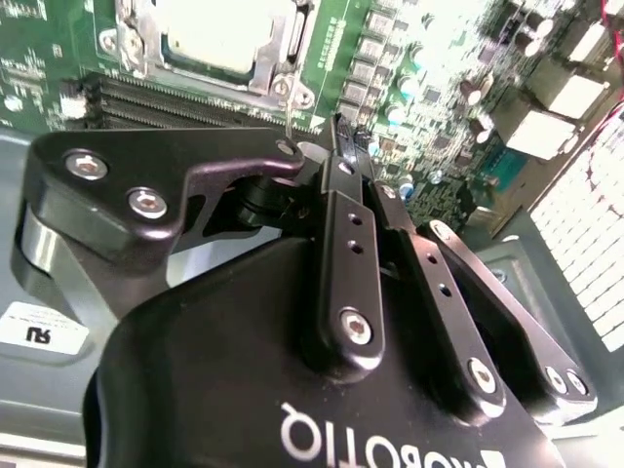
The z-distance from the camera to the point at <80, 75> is 19 centimetres.
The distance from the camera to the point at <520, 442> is 8 centimetres.
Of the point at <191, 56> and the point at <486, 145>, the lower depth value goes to the point at <191, 56>.
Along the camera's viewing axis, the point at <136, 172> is 8 centimetres out.
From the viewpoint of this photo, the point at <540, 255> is 17 centimetres away.
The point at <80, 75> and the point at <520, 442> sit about 23 centimetres from each other.
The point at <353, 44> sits 17 centimetres from the camera.
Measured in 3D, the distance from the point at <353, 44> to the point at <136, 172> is 13 centimetres.
